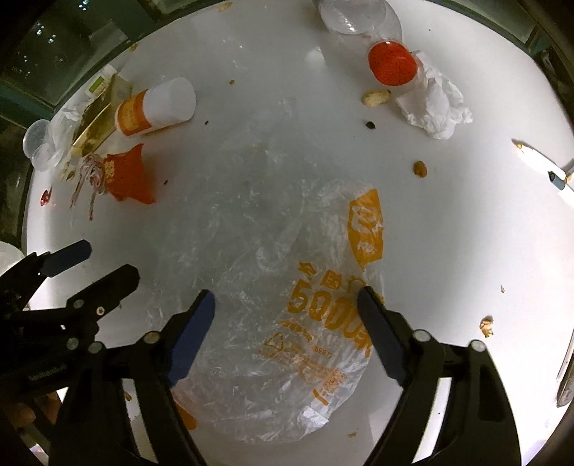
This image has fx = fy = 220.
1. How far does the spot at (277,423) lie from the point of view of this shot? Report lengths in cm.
It's roughly 10.9 cm from the lens.
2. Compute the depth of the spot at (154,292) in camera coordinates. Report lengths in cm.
I'd estimate 14.1 cm.
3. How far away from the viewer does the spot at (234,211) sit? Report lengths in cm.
The camera is 13.6 cm from the spot at (234,211).
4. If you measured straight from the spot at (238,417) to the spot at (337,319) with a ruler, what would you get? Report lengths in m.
The distance is about 0.103 m.
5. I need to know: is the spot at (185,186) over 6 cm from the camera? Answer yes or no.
Yes
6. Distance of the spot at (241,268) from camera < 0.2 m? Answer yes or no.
Yes
